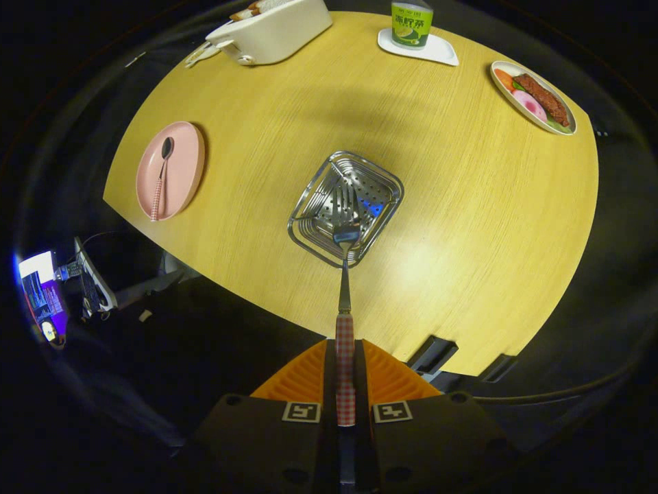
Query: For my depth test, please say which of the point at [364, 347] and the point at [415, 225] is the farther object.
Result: The point at [415, 225].
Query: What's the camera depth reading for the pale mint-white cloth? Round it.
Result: This image doesn't seem to have a pale mint-white cloth in it.
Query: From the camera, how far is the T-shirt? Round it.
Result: I don't see the T-shirt anywhere in the frame.
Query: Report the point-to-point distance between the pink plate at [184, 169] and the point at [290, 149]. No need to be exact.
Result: ~217 mm.
